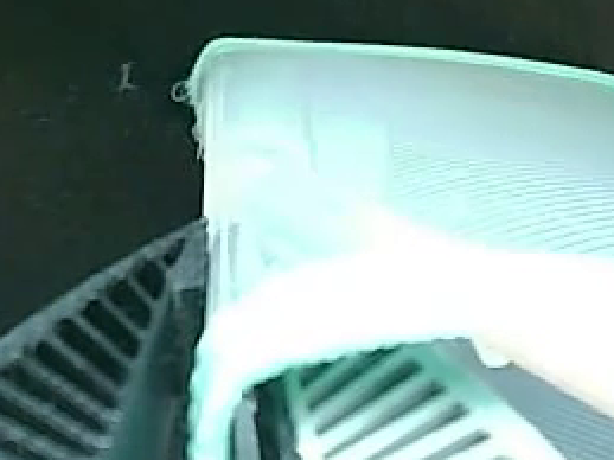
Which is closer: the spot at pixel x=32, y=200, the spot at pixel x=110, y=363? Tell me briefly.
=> The spot at pixel x=110, y=363, I think.
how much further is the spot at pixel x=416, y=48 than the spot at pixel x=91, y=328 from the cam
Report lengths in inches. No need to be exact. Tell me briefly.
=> About 5 inches further away.
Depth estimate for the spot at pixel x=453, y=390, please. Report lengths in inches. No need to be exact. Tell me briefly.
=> Approximately 4 inches.
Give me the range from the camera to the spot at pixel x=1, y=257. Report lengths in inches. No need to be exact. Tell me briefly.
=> Maybe 10 inches.
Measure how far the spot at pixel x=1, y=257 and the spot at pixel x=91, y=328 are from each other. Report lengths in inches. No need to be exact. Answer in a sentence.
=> The distance is about 6 inches.
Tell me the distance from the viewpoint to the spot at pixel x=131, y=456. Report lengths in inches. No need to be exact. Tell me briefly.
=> Roughly 4 inches from the viewpoint.
